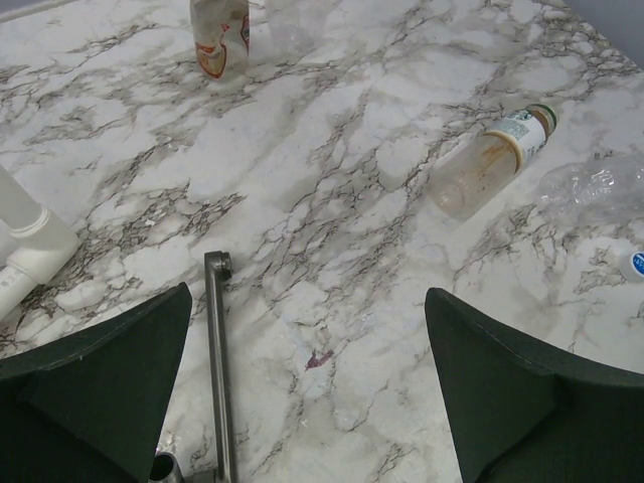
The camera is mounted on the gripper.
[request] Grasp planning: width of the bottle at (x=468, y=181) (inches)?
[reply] 2.1
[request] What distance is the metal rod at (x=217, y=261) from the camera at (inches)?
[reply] 13.2
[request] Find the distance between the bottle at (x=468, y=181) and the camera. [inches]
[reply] 14.4
